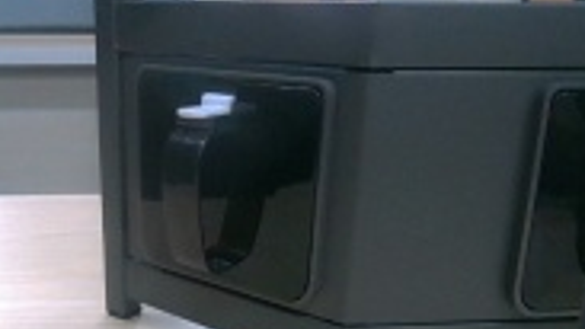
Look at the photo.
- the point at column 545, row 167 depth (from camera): 273mm
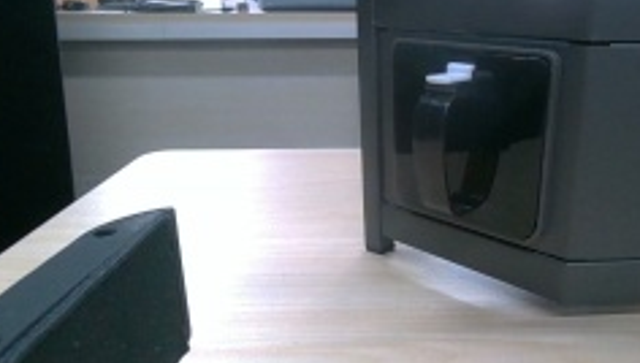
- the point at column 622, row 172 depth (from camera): 236mm
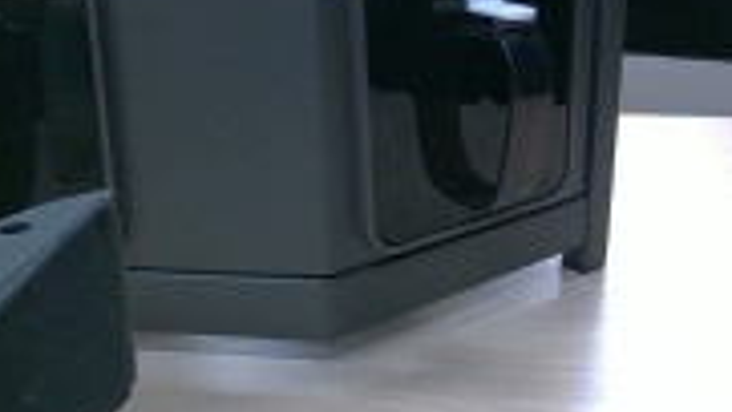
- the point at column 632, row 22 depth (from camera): 1012mm
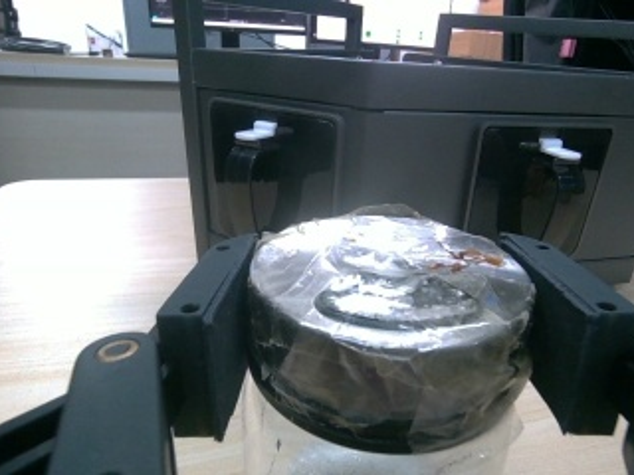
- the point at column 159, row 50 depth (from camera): 1717mm
